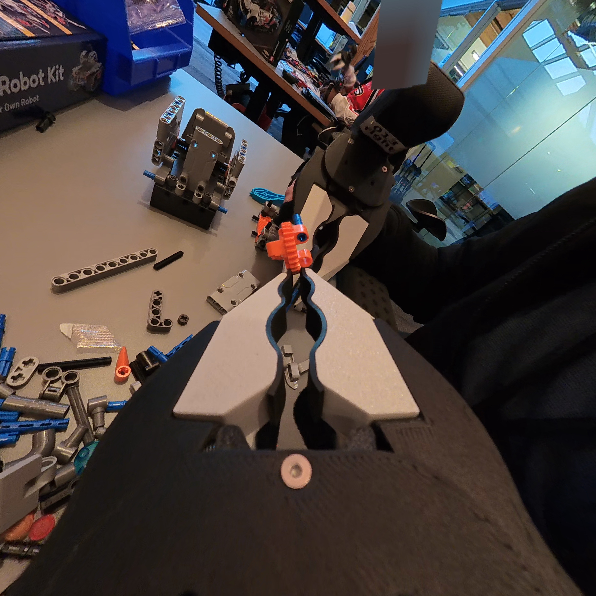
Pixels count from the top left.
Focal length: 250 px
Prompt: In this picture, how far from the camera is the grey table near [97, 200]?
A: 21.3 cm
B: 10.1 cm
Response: A

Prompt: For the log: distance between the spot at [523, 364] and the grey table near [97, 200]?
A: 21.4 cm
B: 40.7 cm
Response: B

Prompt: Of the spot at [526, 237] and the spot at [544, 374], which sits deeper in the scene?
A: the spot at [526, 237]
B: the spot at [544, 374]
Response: A

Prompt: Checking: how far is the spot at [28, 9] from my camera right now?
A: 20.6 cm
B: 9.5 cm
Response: A

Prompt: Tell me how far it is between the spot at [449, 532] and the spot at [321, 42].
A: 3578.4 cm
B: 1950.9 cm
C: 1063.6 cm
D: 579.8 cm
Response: D

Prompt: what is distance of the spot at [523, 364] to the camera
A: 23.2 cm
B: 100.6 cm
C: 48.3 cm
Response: A

